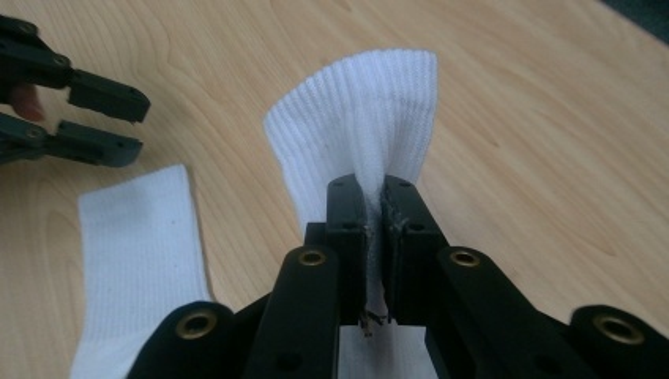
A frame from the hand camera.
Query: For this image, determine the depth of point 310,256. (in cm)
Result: 7.3 cm
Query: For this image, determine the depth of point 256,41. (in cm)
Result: 29.2 cm
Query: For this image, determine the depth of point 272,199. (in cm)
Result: 23.2 cm
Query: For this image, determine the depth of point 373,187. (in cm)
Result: 9.9 cm
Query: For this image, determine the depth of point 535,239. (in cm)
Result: 22.1 cm
